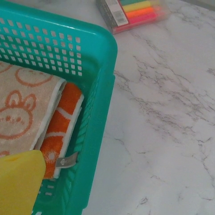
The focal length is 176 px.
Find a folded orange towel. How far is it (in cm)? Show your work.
Position in the image: (62, 125)
Edge pixels: (43, 178), (74, 85)
Span in the image = √((74 - 43)² + (178 - 85)²) = 98 px
Real span ≈ 13.7 cm
Distance from the camera = focal length · real span / span in the image = 176 · 13.7 / 98 = 24.6 cm
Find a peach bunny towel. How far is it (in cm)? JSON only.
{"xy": [15, 112], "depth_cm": 22.6}
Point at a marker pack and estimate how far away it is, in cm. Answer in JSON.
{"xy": [132, 11], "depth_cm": 34.6}
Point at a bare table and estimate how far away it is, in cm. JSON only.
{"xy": [190, 112], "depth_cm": 32.2}
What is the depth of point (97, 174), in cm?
26.4
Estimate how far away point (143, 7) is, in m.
0.354
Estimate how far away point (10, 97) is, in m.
0.230
